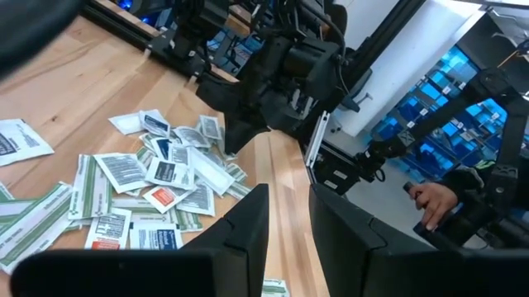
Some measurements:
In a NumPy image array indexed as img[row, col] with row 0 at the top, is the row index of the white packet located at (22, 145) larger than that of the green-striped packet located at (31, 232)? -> no
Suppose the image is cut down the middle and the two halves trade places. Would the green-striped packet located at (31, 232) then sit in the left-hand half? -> no
